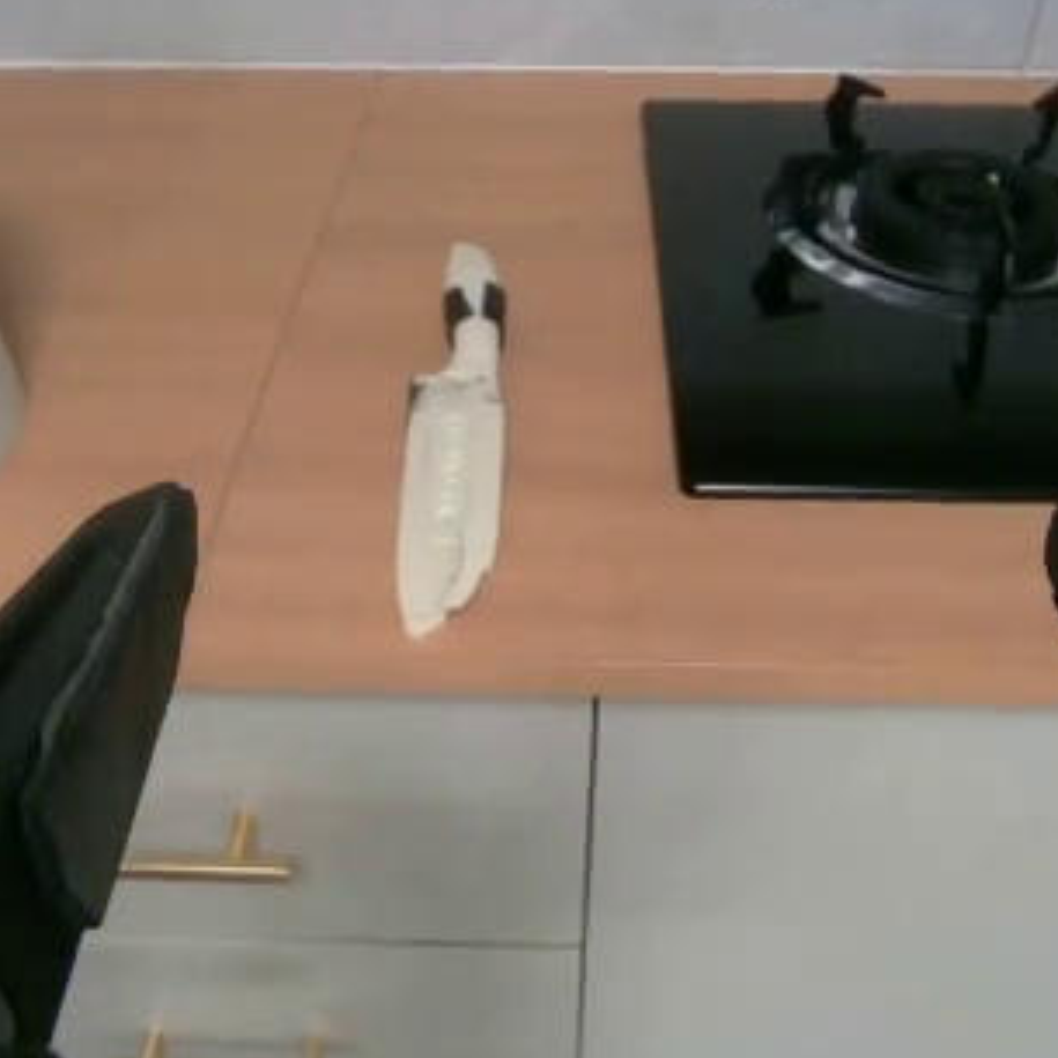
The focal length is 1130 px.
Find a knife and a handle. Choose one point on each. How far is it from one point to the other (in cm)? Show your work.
Knife: at (456, 414), depth ~ 49.2 cm
Handle: at (248, 868), depth ~ 49.4 cm
Offset in the image plane ~ 21.9 cm
Depth offset = 49.4 - 49.2 = 0.2 cm
Straight-line distance = sqrt(offset in the image plane**2 + depth offset**2) = sqrt(21.9**2 + 0.2**2) = 21.9 cm
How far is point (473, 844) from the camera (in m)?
0.526
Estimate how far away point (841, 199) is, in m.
0.644
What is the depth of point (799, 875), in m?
0.546
